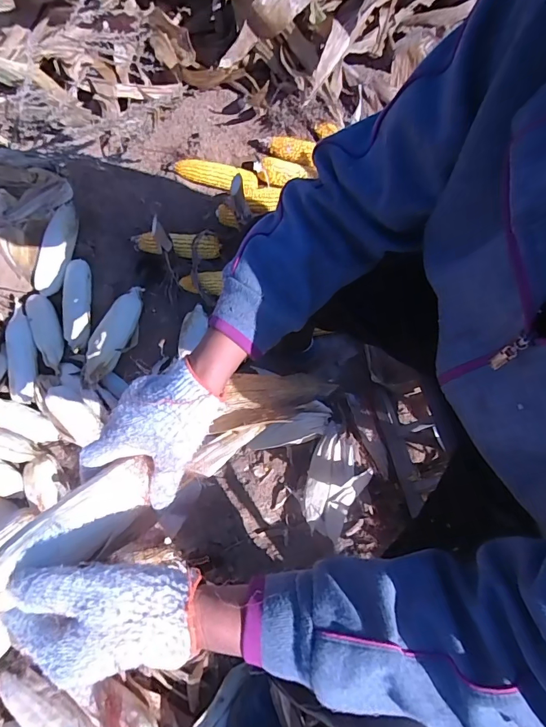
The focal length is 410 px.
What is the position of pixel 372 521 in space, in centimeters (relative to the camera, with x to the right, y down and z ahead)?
(18.1, 28.7, 74.5)

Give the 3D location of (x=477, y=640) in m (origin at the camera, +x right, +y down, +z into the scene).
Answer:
(0.123, 0.167, 0.246)

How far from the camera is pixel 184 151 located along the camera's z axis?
932 mm

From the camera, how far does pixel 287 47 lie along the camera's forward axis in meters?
0.962

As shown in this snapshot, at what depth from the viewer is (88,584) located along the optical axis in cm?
26.3

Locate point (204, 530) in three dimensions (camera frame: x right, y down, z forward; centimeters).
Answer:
(-12.5, 30.3, 74.3)

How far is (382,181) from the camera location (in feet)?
1.031

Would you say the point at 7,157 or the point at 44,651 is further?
the point at 7,157

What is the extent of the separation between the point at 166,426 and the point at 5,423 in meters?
0.618

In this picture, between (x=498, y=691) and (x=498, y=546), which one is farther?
(x=498, y=546)

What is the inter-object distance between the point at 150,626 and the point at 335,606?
0.121m

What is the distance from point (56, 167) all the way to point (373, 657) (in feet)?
2.464

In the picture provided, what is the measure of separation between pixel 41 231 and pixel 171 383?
0.691 metres

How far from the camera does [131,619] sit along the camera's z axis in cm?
26.1

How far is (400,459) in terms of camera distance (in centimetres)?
76.5

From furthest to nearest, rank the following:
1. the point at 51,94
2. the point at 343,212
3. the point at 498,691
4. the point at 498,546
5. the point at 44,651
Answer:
the point at 51,94 > the point at 343,212 > the point at 498,546 > the point at 44,651 > the point at 498,691

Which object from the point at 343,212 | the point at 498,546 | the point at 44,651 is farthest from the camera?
the point at 343,212

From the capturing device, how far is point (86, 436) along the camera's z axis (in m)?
0.772

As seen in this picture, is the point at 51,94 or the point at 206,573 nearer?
the point at 206,573

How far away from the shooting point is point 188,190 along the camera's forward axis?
0.918 m

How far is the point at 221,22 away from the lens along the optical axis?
4.168ft

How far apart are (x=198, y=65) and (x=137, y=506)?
3.839 ft

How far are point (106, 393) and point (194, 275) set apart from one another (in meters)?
0.303
